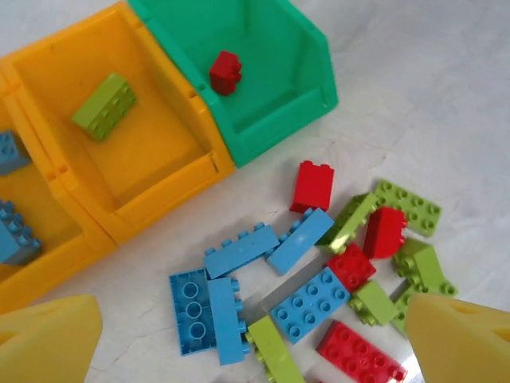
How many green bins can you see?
One
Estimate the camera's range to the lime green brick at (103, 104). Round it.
The estimated depth of the lime green brick at (103, 104) from the camera is 30 centimeters.
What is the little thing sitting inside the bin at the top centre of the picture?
A red toy brick
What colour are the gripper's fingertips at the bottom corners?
Yellow
